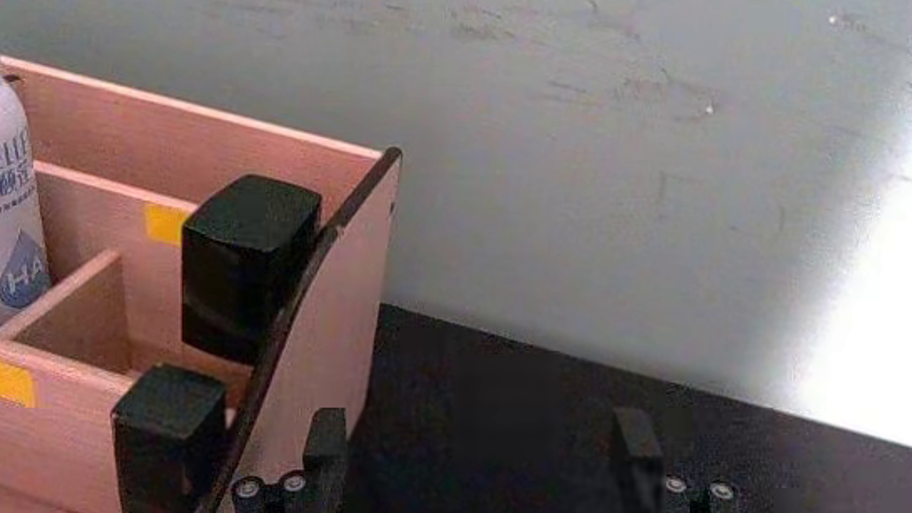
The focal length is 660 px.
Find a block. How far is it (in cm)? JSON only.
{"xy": [249, 261], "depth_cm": 17.0}
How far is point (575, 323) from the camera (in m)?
0.390
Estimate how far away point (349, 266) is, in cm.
22.0
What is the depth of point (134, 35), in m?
0.362
